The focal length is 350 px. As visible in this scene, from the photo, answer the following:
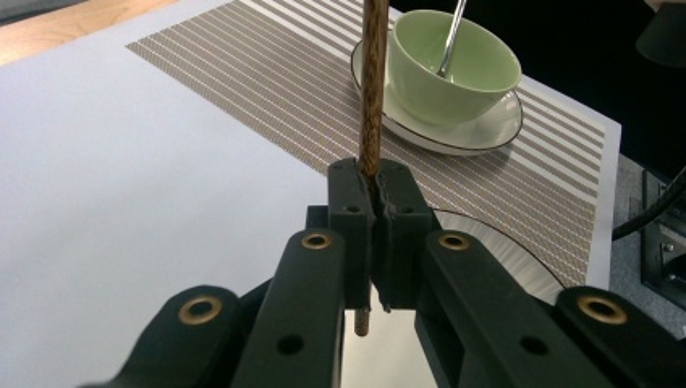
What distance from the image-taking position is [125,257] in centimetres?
21.4

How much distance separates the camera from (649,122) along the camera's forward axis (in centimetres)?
104.5

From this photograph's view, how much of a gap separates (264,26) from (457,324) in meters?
0.41

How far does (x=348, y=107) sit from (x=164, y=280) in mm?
221

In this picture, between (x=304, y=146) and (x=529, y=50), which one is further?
(x=529, y=50)

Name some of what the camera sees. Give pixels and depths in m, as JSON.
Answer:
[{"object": "table", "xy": [146, 201], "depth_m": 0.239}]

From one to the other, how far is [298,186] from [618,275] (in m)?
1.44

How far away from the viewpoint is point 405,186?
99mm

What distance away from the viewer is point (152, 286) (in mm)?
208

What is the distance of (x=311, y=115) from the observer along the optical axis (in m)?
0.32

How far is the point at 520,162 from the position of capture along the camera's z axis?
351mm

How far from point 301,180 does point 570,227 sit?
0.24 m

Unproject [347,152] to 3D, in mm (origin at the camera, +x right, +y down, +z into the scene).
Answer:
(4, -36, 307)

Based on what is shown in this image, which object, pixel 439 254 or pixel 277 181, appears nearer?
pixel 439 254

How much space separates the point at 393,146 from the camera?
1.064 feet

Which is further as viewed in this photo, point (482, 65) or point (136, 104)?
point (482, 65)

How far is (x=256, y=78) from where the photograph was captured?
0.34 m

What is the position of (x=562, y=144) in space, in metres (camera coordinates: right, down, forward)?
(0.243, -0.054, 0.385)
